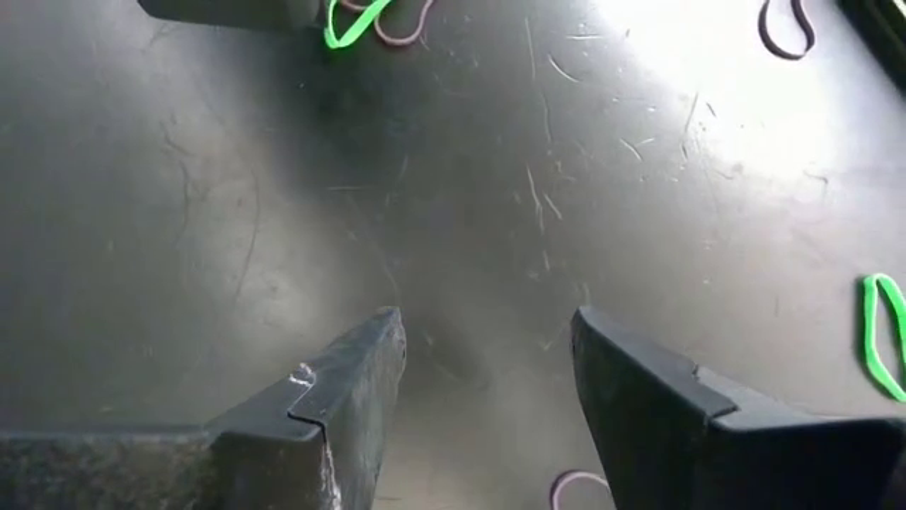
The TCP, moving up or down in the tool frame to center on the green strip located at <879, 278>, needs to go 6.0 centimetres down.
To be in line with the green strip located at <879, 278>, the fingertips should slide 26.0 centimetres to the right.
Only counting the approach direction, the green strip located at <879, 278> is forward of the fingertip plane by 17.0 centimetres.
